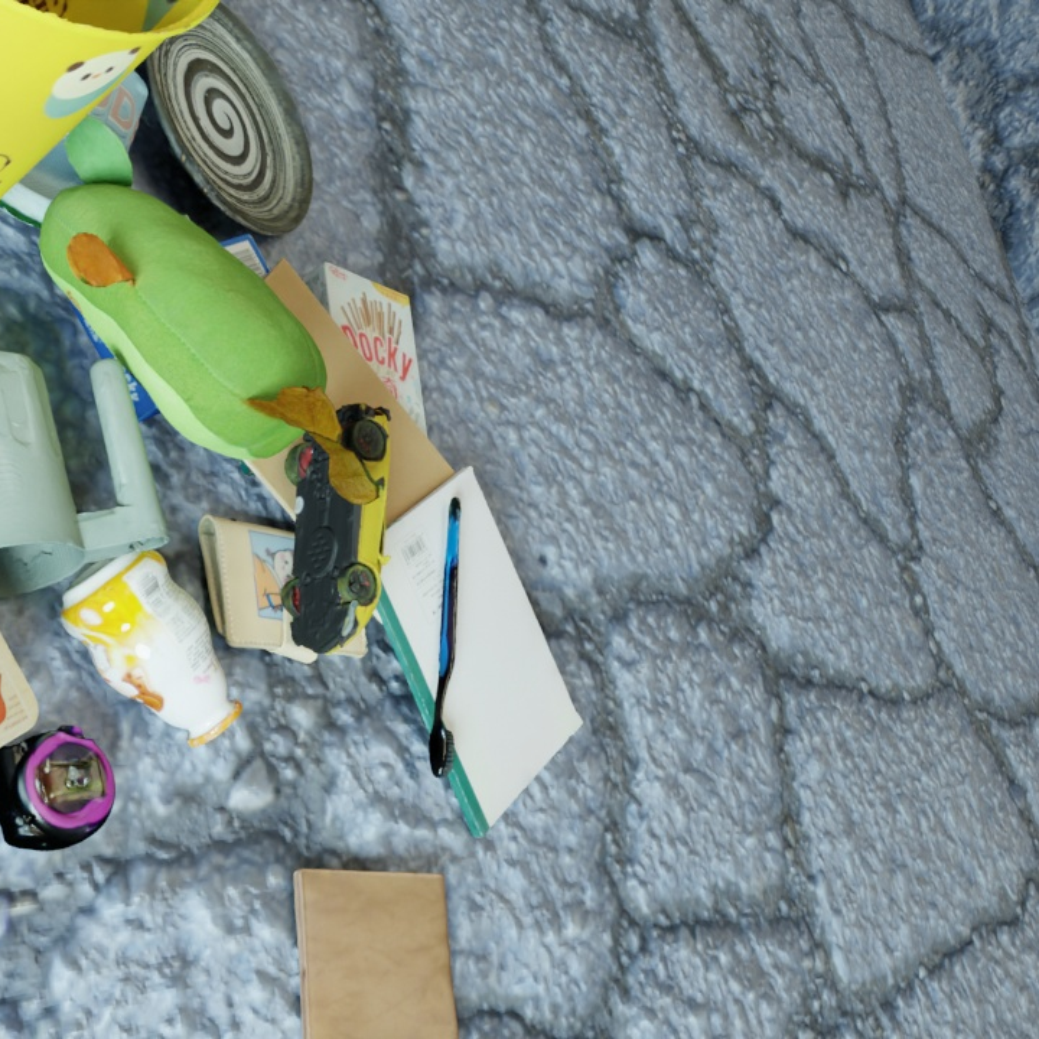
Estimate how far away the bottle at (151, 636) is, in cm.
69.9
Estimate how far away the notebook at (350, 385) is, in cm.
85.9
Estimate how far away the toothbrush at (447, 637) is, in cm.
85.7
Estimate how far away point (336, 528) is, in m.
0.762
